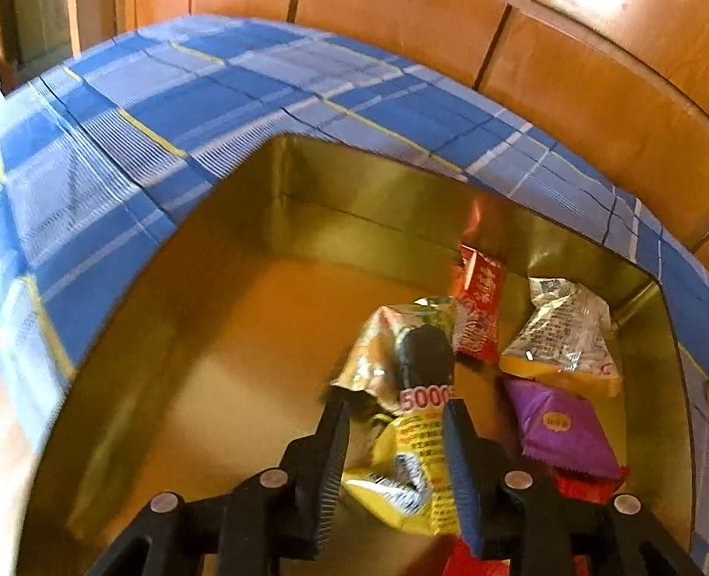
Q: What's the distance from my viewpoint to the spot at (100, 193)?
A: From the viewpoint of this photo, the spot at (100, 193) is 9.1 inches away.
Q: Is distance camera to the spot at (407, 437) smaller than 2.8 inches?
A: No
Q: What's farther from the viewpoint: the spot at (633, 99) or the spot at (386, 163)?
A: Depth comparison of the spot at (633, 99) and the spot at (386, 163): the farther is the spot at (633, 99).
Q: How much extra distance from the camera does the spot at (231, 96) have compared with the spot at (180, 208)?
A: In this image, the spot at (231, 96) is behind the spot at (180, 208) by roughly 4.1 inches.
Q: How far from the camera would you say the spot at (462, 223) is?
A: Relative to the camera, the spot at (462, 223) sits at a depth of 8.8 inches.
